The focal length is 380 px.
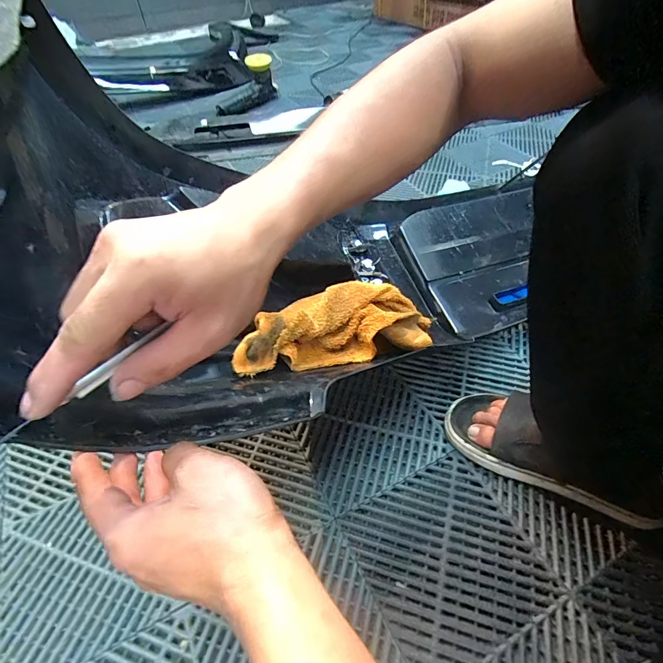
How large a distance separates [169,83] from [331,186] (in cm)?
159.5

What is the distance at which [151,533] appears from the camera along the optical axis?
0.622ft

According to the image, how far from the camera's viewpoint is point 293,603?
0.17 meters

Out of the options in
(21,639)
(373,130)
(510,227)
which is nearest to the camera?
(373,130)

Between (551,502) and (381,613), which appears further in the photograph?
(551,502)

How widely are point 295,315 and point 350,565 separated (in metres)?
0.31

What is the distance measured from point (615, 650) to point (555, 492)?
0.531 ft

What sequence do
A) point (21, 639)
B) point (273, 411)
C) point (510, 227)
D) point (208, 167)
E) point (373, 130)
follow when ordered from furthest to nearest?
point (510, 227) → point (208, 167) → point (21, 639) → point (273, 411) → point (373, 130)

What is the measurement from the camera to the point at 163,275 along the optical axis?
7.27 inches

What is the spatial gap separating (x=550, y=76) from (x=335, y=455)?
493 millimetres

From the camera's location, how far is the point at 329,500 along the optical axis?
0.52 meters

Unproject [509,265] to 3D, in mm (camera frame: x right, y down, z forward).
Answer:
(357, -132, 772)

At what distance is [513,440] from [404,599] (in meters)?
0.24

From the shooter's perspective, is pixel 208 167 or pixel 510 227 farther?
pixel 510 227

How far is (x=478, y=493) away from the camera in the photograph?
1.702ft

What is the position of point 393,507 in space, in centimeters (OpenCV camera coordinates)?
(8.2, 23.5, 51.3)

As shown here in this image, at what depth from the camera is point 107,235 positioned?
0.625 feet

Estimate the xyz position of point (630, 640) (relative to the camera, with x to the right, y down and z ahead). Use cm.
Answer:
(31.8, 32.9, 40.9)

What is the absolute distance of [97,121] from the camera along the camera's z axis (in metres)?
0.49

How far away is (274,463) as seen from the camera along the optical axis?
0.56m

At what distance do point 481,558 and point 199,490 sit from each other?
1.373ft

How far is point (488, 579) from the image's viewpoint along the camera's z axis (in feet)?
1.49

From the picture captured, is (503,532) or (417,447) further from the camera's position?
(417,447)
